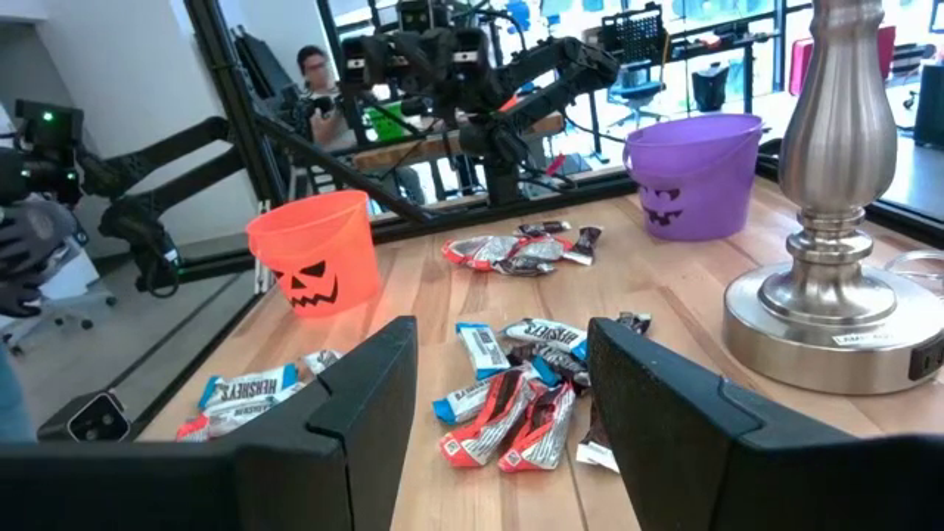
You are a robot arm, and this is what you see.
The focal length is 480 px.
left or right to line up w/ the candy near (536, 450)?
Right.
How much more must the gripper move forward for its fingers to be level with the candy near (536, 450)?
13.7 centimeters.
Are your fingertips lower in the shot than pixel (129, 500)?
No.
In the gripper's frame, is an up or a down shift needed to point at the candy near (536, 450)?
Down.
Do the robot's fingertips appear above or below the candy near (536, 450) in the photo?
Above.
